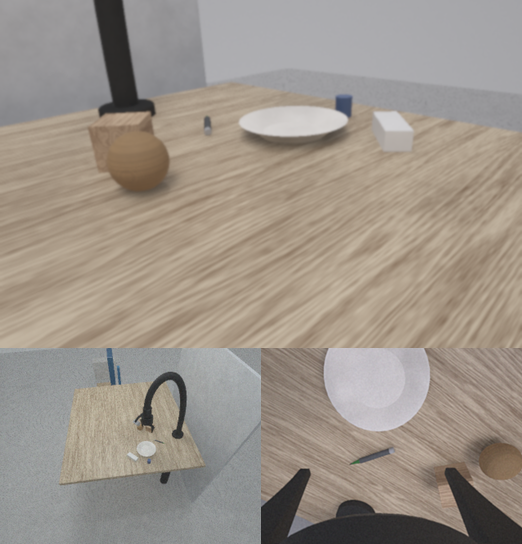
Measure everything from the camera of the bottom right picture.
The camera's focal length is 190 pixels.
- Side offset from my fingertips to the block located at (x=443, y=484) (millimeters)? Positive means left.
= -106
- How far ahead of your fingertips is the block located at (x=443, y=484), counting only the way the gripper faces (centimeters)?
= 12.2
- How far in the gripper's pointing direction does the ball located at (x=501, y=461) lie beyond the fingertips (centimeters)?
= 11.6
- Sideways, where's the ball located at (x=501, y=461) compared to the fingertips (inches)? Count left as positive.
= -6.8
